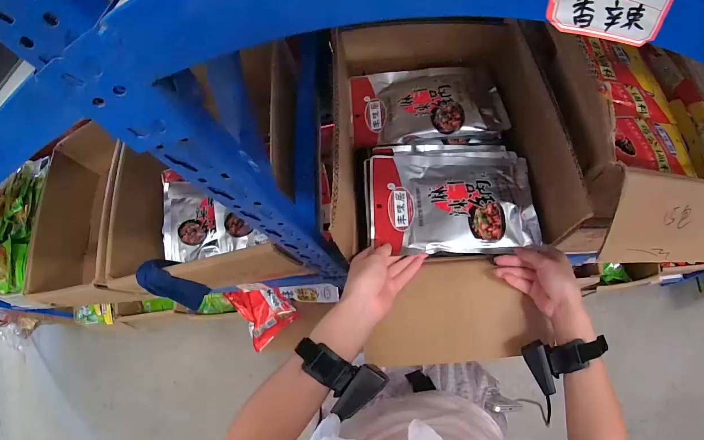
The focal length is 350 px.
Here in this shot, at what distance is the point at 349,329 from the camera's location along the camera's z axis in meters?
0.353

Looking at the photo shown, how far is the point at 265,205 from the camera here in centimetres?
33.3

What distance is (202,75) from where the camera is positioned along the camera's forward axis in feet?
0.615

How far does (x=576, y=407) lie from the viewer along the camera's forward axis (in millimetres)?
294

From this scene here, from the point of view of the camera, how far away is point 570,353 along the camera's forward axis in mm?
318

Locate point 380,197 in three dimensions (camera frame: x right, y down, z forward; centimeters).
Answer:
(4.0, -3.2, 50.1)

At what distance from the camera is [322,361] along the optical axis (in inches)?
13.31

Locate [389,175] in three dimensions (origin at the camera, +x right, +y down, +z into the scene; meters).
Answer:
(0.055, -0.066, 0.519)

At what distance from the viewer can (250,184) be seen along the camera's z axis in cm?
28.7

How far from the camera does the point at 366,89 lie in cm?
59.7

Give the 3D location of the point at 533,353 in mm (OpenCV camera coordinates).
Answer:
(225, 157, 364)

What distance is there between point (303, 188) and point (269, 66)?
0.250 metres

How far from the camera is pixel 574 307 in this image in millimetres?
335

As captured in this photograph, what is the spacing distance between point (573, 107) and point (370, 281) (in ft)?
1.123
